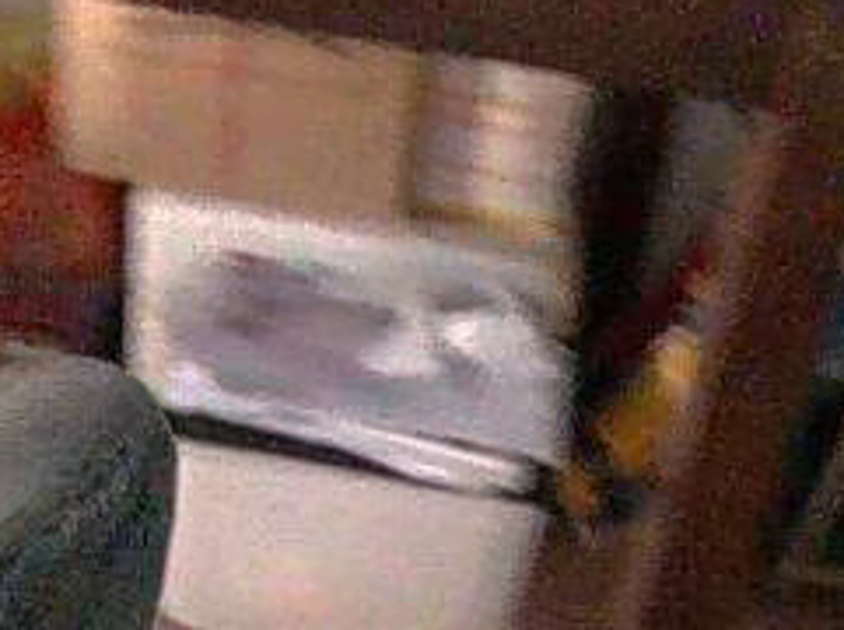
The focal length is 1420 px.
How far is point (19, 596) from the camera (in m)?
0.072
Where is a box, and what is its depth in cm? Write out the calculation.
Location: (204, 106)
Edge pixels: (57, 80), (412, 142)
Apparent size = sqrt((412 - 57)**2 + (142 - 80)**2) = 360 px
Physical size ~ 28.9 cm
Depth = focal length * physical size / apparent size = 1420 * 28.9 / 360 = 114.0 cm
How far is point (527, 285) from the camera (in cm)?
118.9
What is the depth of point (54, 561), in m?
0.077
